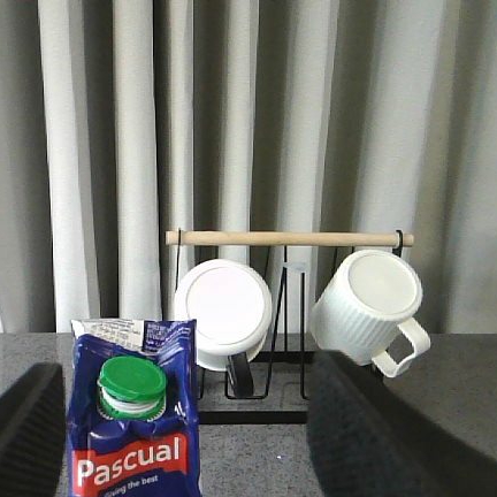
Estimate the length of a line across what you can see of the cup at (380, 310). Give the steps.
Actual size ≈ 9.0 cm
Opposite edges: (326, 288), (423, 329)
Apparent size = √((423 - 326)² + (329 - 288)²) = 105 px
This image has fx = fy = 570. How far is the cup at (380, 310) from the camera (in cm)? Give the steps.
Distance from the camera = focal length × actual size / apparent size = 570 × 9.0 / 105 = 48.9 cm
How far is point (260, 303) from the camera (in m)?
0.48
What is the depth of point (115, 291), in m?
0.74
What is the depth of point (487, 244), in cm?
71.9
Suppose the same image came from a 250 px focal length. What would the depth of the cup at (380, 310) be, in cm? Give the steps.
Distance from the camera = focal length × actual size / apparent size = 250 × 9.0 / 105 = 21.4 cm
